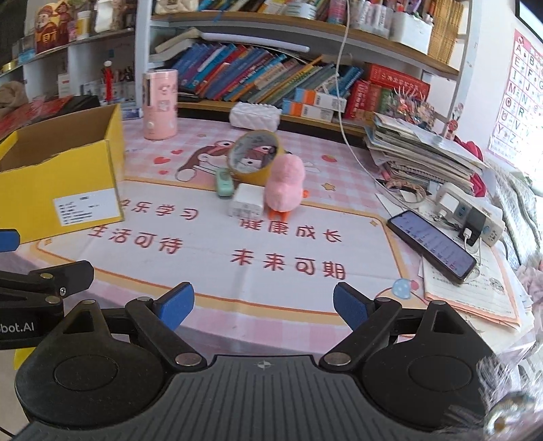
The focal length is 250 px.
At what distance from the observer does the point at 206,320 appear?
22.2cm

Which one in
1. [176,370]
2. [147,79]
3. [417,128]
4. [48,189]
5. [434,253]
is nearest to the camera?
[176,370]

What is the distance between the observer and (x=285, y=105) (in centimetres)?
65.8

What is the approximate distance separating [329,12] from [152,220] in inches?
27.01

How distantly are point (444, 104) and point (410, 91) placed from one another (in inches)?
10.18

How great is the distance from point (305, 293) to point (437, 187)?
1.341 ft

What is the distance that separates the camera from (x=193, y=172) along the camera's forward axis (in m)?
0.431

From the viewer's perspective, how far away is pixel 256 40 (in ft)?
1.908

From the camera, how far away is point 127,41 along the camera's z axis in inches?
30.33

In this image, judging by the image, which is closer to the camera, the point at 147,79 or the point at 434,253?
the point at 434,253

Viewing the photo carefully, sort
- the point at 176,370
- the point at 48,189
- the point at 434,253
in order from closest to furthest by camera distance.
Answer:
the point at 176,370 → the point at 48,189 → the point at 434,253

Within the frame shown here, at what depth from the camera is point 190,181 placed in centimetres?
40.4

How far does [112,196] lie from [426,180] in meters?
0.604

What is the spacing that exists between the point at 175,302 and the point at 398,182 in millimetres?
503

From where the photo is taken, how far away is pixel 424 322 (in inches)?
2.67

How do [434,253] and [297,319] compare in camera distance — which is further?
[434,253]

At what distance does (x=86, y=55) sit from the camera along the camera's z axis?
2.232ft

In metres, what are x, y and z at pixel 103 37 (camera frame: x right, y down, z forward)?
(-0.583, -0.689, 0.597)

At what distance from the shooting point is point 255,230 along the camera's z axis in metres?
0.329

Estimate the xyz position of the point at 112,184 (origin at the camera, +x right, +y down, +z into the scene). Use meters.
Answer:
(-0.185, -0.050, 0.272)

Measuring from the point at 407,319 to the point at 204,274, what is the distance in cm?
22.0

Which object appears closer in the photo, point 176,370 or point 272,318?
point 176,370

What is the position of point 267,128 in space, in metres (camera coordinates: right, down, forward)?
(0.013, -0.242, 0.607)
